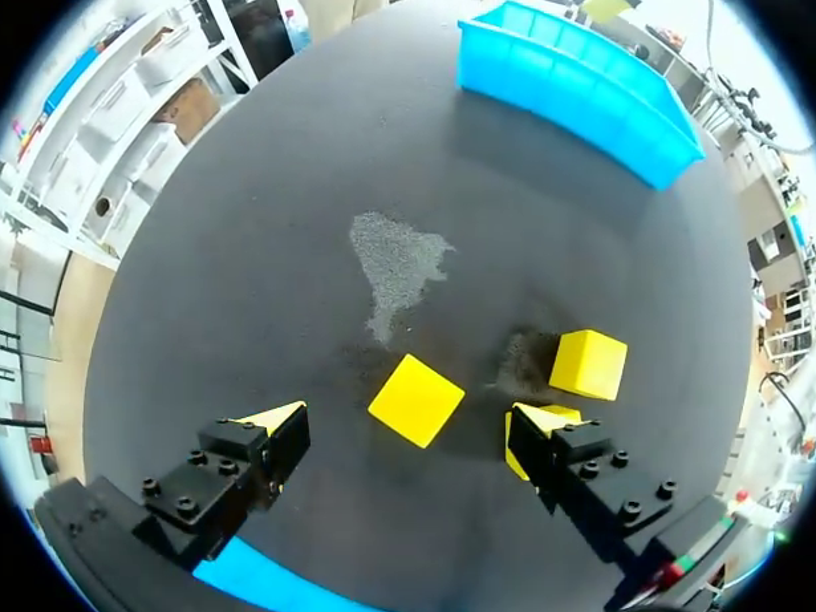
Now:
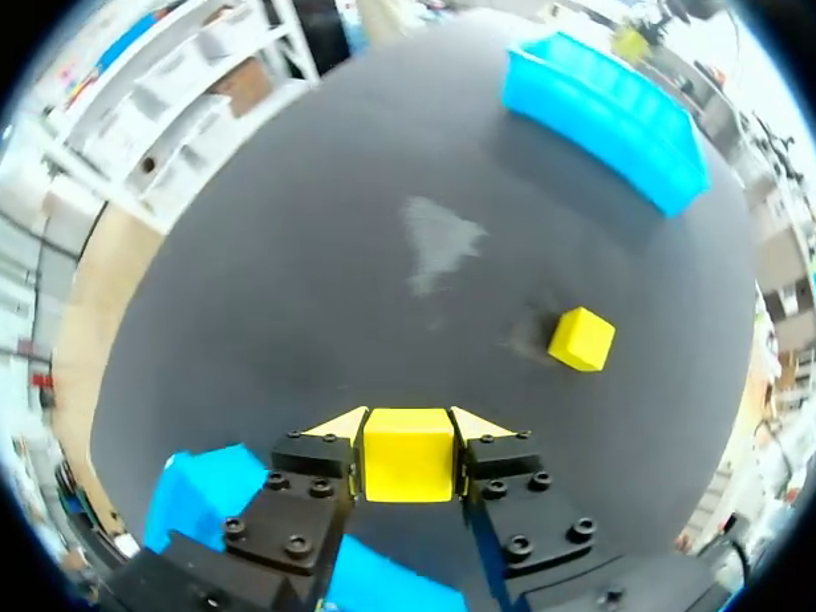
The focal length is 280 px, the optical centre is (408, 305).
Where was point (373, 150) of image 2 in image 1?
[306, 163]
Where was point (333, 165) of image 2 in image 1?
[262, 188]
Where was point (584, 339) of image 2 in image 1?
[594, 367]
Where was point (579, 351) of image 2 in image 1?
[590, 384]
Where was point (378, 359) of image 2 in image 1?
[345, 423]
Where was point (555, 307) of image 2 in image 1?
[549, 328]
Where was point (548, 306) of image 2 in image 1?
[540, 327]
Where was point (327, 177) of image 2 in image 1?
[256, 205]
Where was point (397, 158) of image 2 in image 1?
[334, 168]
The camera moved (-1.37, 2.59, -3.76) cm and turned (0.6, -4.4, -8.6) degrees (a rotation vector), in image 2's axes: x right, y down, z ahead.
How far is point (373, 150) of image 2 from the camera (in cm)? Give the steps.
Match in image 1: (306, 163)
Lens distortion: too large to triangulate
Depth ≈ 21.9 cm
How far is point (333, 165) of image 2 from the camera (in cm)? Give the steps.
Match in image 1: (262, 188)
Lens distortion: too large to triangulate
Depth ≈ 21.8 cm
